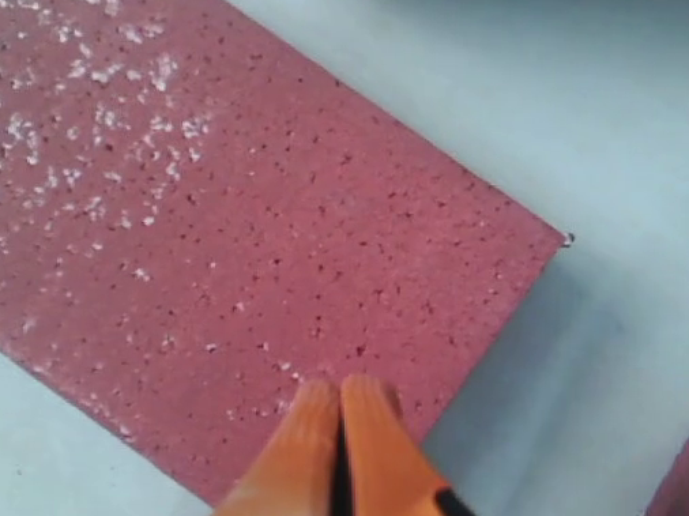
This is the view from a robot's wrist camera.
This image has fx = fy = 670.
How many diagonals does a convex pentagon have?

Five diagonals.

does the camera sit more than 16 inches from the brick at [187, 199]

Nope.

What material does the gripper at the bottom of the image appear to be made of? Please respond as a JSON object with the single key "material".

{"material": "plastic"}

i need the depth for the point at [580, 8]

8.6 inches.

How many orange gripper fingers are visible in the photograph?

Two fingers.

please estimate depth for the point at [621, 512]

8.8 inches.

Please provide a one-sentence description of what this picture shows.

A reddish, rectangular block with a pitted surface and whitish flecks lies on a pale surface, with the orange tips of a gripper in the foreground and part of another reddish object in the lower right corner.

